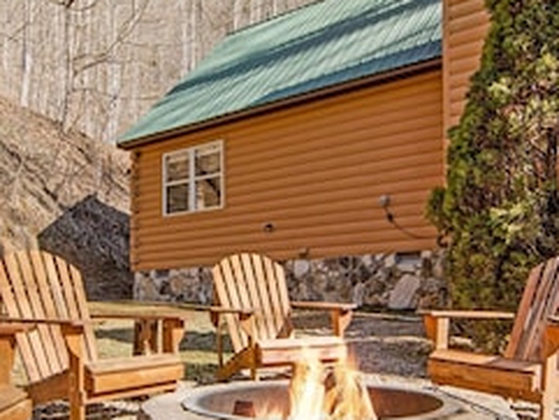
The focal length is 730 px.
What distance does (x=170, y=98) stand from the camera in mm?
12970

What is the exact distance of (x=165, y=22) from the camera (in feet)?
75.0

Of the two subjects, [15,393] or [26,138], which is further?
[26,138]

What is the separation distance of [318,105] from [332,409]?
7.38 meters

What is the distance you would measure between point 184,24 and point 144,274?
13.4 meters

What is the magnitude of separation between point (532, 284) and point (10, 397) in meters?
3.24

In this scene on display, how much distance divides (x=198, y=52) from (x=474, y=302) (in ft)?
64.5

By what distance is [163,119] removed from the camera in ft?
39.7

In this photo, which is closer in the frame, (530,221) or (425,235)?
(530,221)

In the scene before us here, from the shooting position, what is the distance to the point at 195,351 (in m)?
6.62

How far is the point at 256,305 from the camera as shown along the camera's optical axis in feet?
16.8

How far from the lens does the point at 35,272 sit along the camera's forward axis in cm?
413

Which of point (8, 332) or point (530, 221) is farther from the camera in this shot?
point (530, 221)

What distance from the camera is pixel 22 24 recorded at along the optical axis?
21.2m

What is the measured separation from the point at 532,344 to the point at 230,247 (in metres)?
6.88

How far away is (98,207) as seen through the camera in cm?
1471

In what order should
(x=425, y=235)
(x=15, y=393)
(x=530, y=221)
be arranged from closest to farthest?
(x=15, y=393) < (x=530, y=221) < (x=425, y=235)

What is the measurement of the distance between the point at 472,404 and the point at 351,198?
6785 millimetres

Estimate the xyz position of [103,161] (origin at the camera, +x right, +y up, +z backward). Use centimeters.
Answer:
(-391, 102, -1634)

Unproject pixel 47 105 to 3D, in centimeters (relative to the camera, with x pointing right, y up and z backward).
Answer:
(-677, 295, -2168)

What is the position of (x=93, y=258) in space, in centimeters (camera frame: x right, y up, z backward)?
(-339, -91, -1322)

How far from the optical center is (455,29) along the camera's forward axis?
27.5 ft

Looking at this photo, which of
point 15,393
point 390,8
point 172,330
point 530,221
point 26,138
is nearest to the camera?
point 15,393
